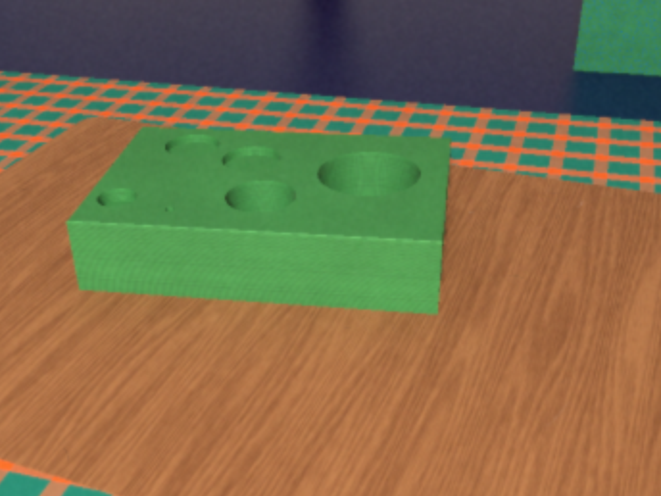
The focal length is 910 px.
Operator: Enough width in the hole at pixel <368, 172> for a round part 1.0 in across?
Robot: yep
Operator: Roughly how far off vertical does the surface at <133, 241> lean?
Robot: approx. 0 degrees
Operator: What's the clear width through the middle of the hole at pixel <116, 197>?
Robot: approx. 0.8 in
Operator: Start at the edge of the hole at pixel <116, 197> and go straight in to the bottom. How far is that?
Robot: approx. 0.3 in
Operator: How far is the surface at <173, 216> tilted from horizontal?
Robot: approx. 1 degree
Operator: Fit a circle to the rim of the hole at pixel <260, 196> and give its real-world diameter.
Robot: approx. 1.4 in
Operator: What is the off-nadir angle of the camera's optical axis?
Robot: approx. 60 degrees
